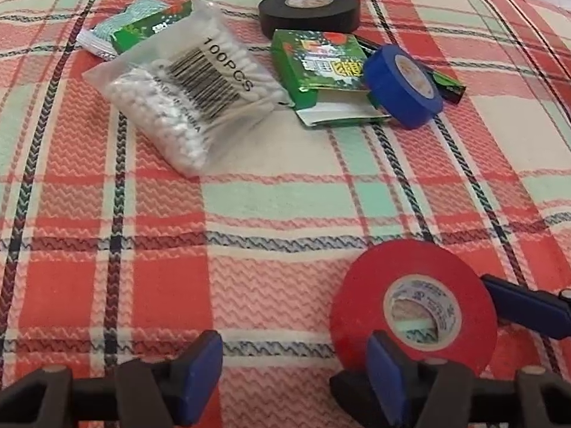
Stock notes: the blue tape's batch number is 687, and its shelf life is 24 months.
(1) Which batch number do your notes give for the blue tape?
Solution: Batch number 687
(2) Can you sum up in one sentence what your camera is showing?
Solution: Rolls of electrical tape, a clear bag of cotton swabs and some small green packages are lying on a plaid tablecloth, with my gripper's fingers at the bottom edge.
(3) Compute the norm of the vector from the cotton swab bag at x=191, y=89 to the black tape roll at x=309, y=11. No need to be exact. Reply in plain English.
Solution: They're about 0.14m apart.
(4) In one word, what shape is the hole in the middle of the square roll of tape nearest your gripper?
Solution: Round
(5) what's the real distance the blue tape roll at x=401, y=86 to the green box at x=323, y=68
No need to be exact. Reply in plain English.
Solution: Around 0.05m.
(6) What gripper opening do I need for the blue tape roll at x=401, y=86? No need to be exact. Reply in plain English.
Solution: 0.05m, roughly.
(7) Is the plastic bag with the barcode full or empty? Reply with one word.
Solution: Full
